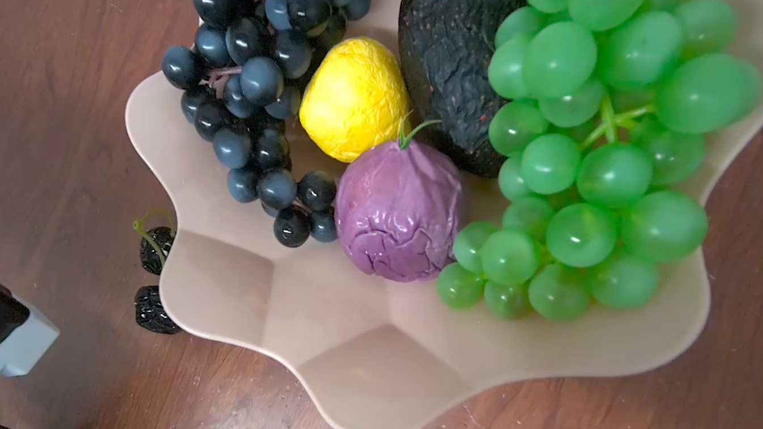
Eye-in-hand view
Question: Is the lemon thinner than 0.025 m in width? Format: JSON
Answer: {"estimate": false}

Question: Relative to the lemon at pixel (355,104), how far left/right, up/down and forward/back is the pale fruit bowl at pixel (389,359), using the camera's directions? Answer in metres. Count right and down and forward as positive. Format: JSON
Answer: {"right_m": 0.013, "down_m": 0.103, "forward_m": -0.012}

